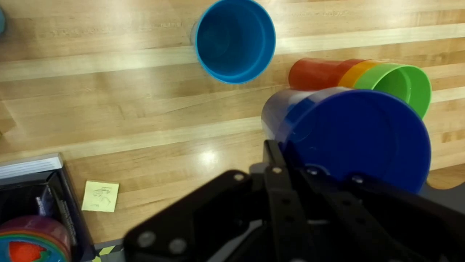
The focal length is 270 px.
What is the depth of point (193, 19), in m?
0.402
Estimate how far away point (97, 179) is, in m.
0.450
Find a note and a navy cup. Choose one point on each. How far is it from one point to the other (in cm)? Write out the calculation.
Note: at (100, 195), depth: about 44.9 cm
Navy cup: at (358, 135), depth: about 20.6 cm
Offset in the image plane: about 33.6 cm
Depth offset = 44.9 - 20.6 = 24.3 cm
Distance = sqrt(offset in the image plane^2 + depth offset^2) = sqrt(33.6^2 + 24.3^2) = 41.5 cm
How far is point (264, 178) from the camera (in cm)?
12.4
